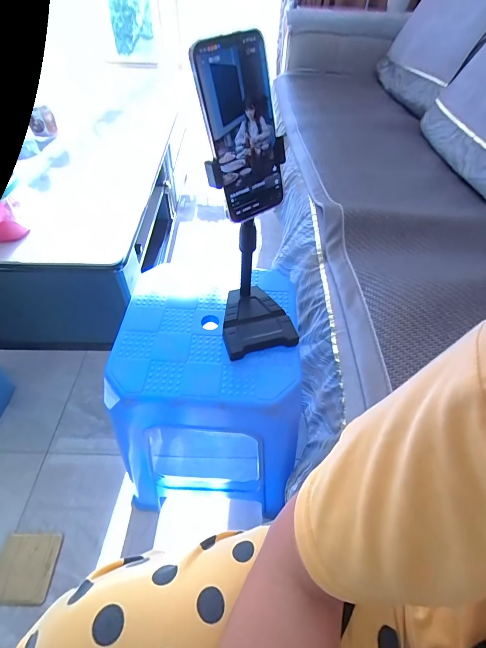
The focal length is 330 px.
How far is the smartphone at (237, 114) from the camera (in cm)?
32.1
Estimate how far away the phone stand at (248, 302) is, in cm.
41.8
